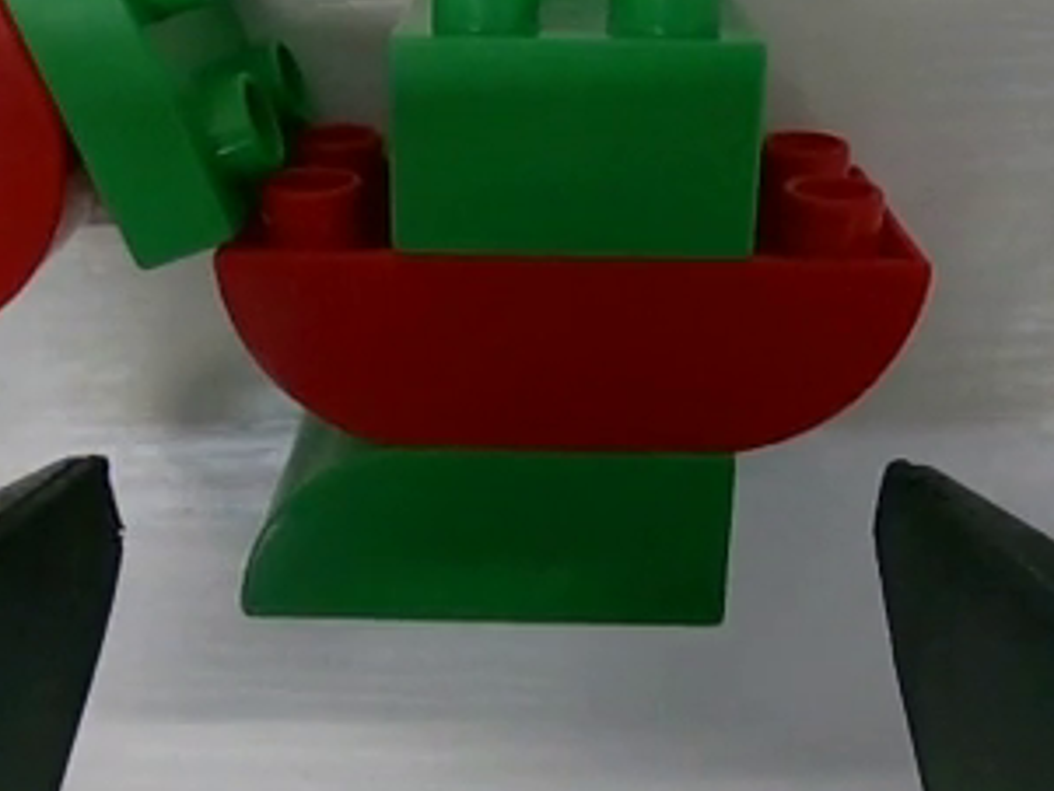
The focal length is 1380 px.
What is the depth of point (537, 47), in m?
0.114
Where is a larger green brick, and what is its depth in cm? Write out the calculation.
Location: (572, 113)
Endpoints: (392, 94), (764, 101)
Size in the image = √((764 − 392)² + (101 − 94)²) = 372 px
Physical size ≈ 3.1 cm
Distance from the camera = focal length × physical size ÷ size in the image = 1380 × 3.1 ÷ 372 = 11.5 cm
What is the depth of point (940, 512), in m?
0.128
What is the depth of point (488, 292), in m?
0.122
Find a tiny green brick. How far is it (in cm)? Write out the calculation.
Location: (379, 533)
Endpoints: (270, 517), (727, 554)
Size in the image = √((727 − 270)² + (554 − 517)²) = 458 px
Physical size ≈ 4.4 cm
Distance from the camera = focal length × physical size ÷ size in the image = 1380 × 4.4 ÷ 458 = 13.3 cm
